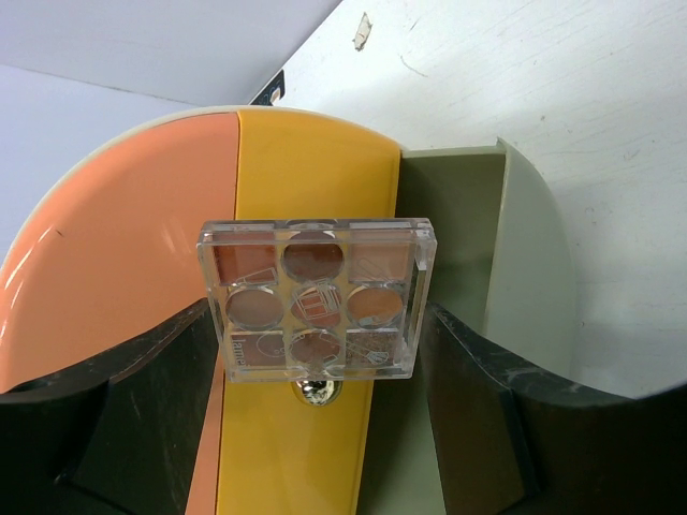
Query: Estimate the camera's range to point (273, 68). (in cm)
Result: 53.7 cm.
Query: distance camera point (150, 208)
(in cm)
Result: 14.5 cm.
Query: depth from camera for point (100, 26)
(in cm)
Result: 43.1 cm.
